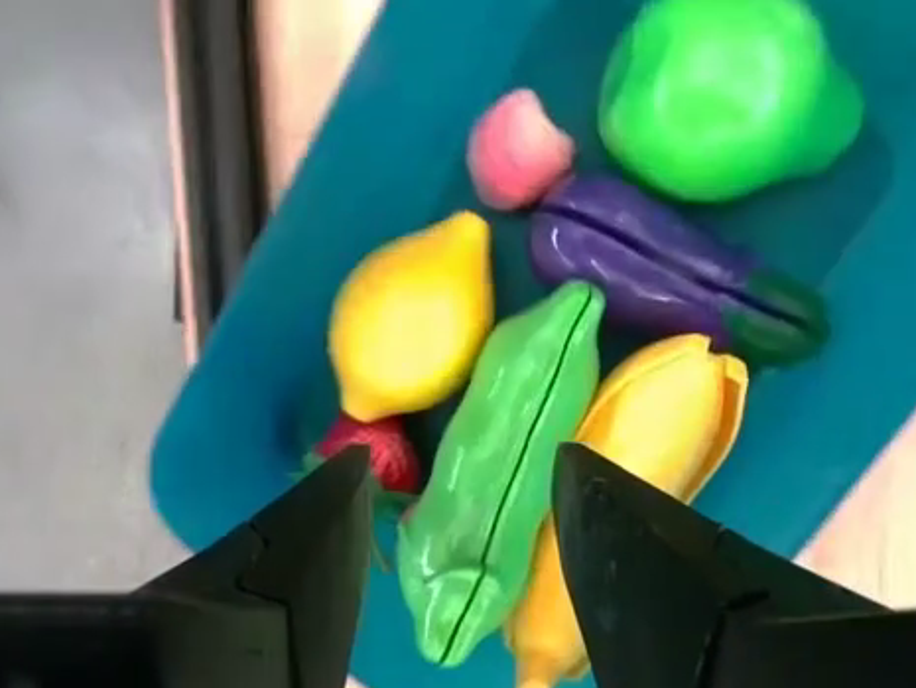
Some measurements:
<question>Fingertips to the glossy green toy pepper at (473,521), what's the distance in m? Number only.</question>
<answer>0.038</answer>
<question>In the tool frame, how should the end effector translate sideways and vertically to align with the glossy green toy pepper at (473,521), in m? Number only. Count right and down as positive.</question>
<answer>0.005, 0.027</answer>
